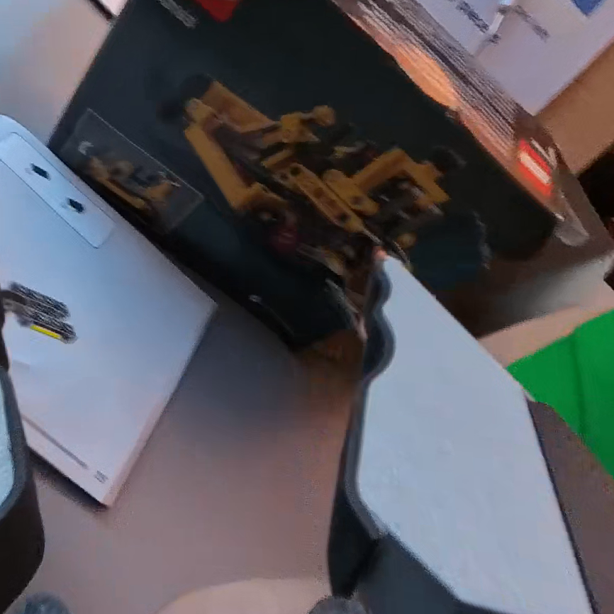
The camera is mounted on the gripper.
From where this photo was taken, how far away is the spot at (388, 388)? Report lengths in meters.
0.095 meters
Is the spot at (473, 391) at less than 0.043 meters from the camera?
no
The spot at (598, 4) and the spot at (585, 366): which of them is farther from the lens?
the spot at (585, 366)
